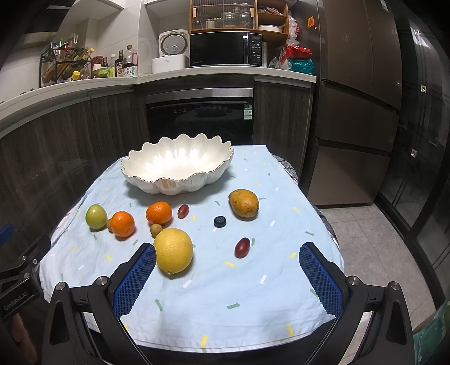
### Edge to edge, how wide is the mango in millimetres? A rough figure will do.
Approximately 52 millimeters

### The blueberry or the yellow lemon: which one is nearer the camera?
The yellow lemon

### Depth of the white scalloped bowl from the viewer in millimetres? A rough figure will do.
Approximately 481 millimeters

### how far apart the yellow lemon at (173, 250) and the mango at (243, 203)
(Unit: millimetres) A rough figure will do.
Approximately 143 millimeters

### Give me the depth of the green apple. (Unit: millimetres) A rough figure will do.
Approximately 249 millimeters

